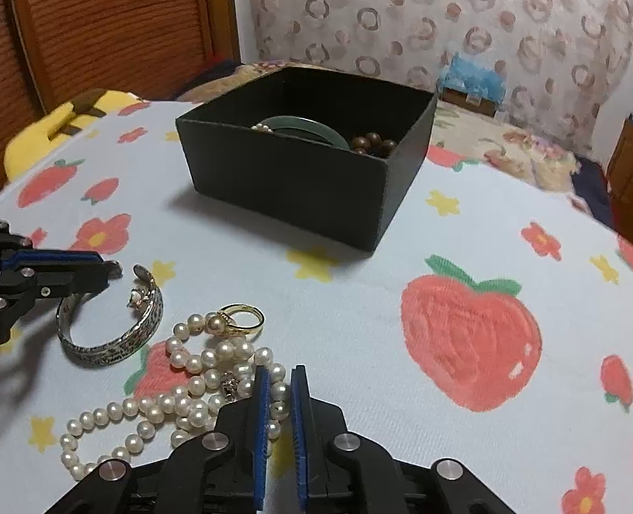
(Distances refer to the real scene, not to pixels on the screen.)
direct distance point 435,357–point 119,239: 19.4 cm
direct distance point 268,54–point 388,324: 237.0 cm
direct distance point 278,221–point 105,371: 12.6 cm
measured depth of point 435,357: 13.5 cm
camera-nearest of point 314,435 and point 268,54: point 314,435
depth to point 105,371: 12.4 cm
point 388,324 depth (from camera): 14.7 cm
